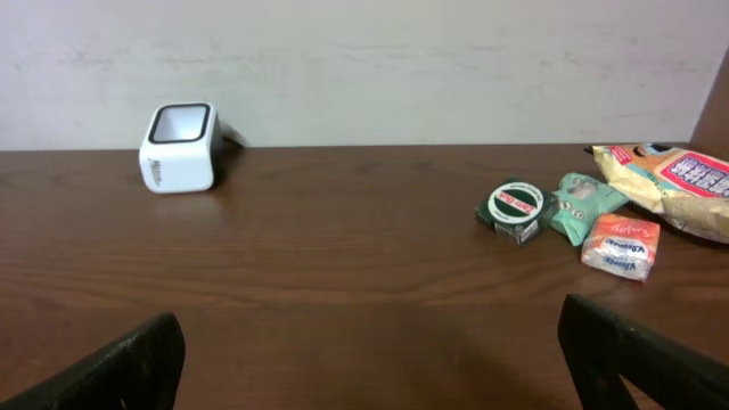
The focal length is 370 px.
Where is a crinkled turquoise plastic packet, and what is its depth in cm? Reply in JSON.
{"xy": [590, 198], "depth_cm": 41.0}
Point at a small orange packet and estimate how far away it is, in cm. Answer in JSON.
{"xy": [621, 243], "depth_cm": 34.2}
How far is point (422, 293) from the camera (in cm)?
32.9
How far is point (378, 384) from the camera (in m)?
0.257
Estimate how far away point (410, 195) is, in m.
0.471
